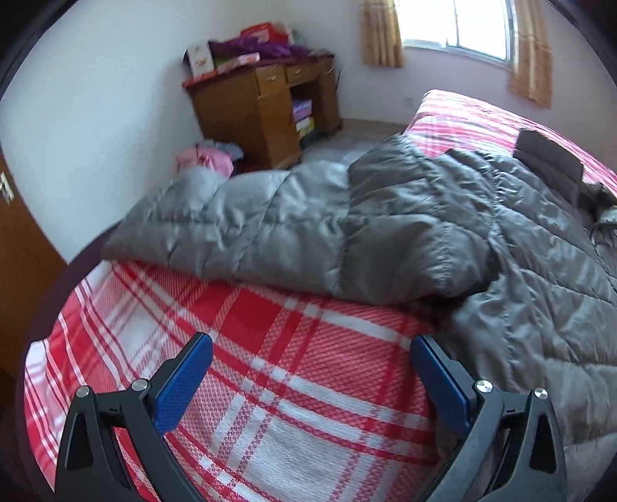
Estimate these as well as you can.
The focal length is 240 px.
Input: Need to know the nearer one: the red-and-white plaid bed cover at pixel (270, 348) or the wooden desk at pixel (262, 111). Tell me briefly.
Output: Looks like the red-and-white plaid bed cover.
Input: Which is nearer to us in this shot, the spot at pixel (294, 375) or the spot at pixel (206, 151)? Tell me briefly.
Output: Looks like the spot at pixel (294, 375).
Input: Give the 3D distance separating the spot at pixel (294, 375) and the red-and-white plaid bed cover at pixel (270, 348). Measure in mm. No need to be exact. Tell me briefly.
Output: 22 mm or so.
